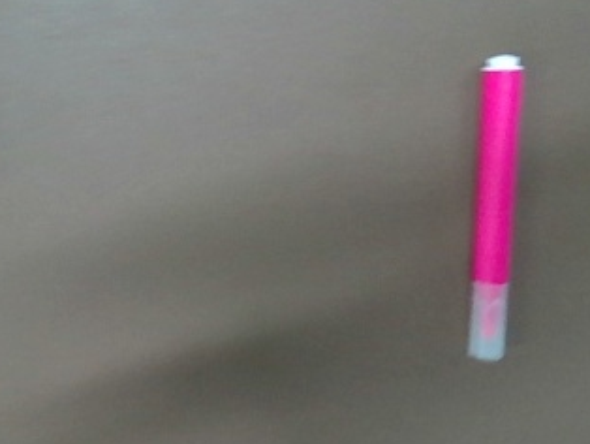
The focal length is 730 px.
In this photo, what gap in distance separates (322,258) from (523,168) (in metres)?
0.10

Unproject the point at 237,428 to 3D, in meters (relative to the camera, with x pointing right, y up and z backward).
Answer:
(-0.027, -0.094, -0.329)

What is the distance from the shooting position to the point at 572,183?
33.2 centimetres

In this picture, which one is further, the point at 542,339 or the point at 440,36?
the point at 542,339

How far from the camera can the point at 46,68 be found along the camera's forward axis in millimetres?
286

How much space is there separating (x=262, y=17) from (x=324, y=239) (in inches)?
3.80

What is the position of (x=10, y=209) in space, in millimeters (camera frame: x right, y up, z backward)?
(-119, 5, -296)

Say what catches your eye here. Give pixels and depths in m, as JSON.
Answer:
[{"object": "pink marker", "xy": [498, 204], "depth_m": 0.316}]

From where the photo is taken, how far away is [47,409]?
315 millimetres

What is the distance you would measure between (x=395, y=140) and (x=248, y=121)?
0.208ft

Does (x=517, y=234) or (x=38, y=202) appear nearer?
(x=38, y=202)

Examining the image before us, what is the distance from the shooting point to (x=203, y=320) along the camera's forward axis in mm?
317

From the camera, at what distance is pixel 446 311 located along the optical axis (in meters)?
0.33

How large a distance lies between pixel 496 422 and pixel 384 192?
0.12m

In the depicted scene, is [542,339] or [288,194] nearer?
[288,194]

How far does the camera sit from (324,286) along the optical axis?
324 mm

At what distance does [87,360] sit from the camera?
1.028 feet

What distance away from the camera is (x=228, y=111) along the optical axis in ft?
0.98
